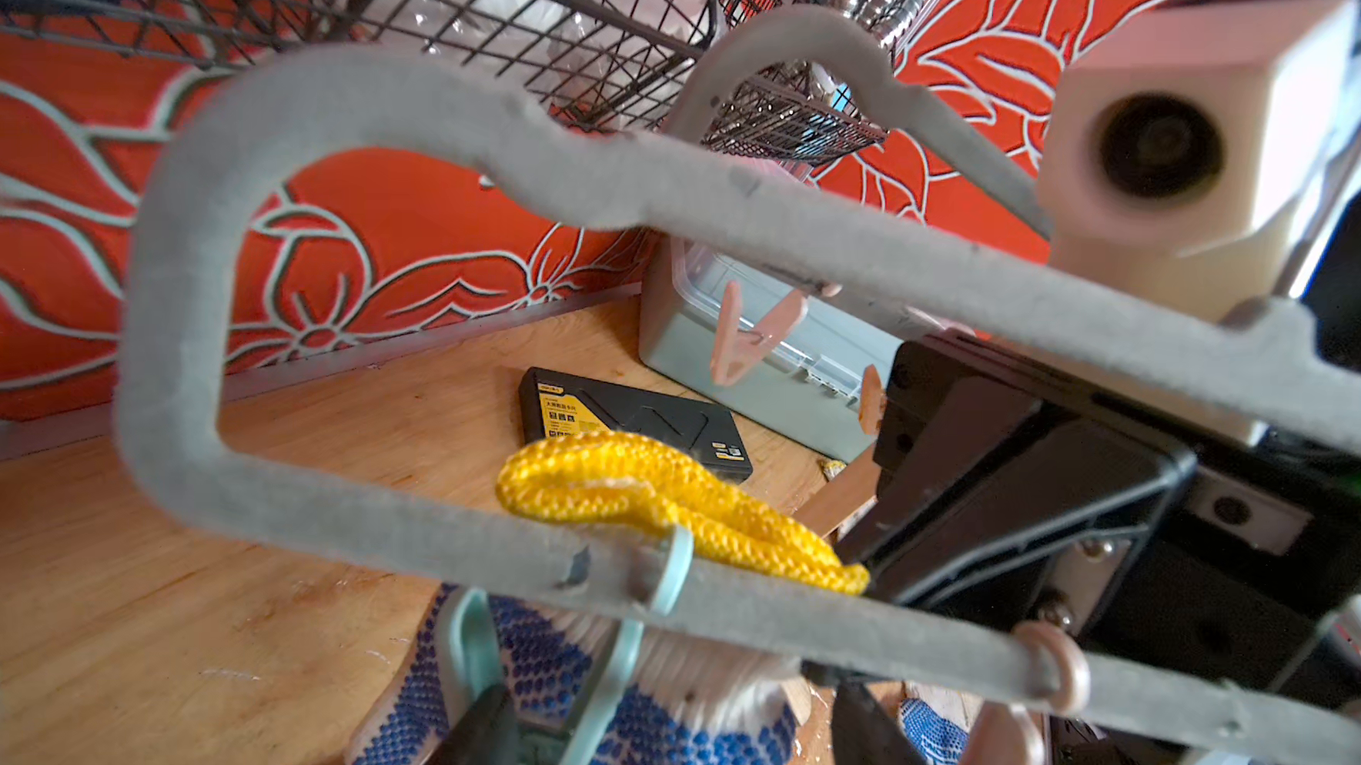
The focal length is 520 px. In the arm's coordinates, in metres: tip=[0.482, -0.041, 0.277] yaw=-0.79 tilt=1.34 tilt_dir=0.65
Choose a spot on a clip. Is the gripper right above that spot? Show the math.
Clip: pixel (591, 709)
Where the gripper would land: (628, 736)
Gap right in the picture ≈ -0.013 m
Gap up in the picture ≈ 0.000 m
Picture right, in the arm's axes = (cos(yaw), sin(yaw)) = (cos(-0.79), sin(-0.79)) = (0.704, -0.710)
Picture up, in the arm's axes = (-sin(yaw), cos(yaw)) = (0.710, 0.704)
Move = gap right × picture right + gap up × picture up = -0.013 × (0.704, -0.710) + 0.000 × (0.710, 0.704) = (-0.009, 0.009) m
Target = tip + move = (0.482, -0.041) + (-0.009, 0.009) = (0.473, -0.032) m
Distance to move = √((-0.009)² + 0.009²) = 0.013 m
Lined up (within 0.02 m)? 0.013 < 0.02, so yes
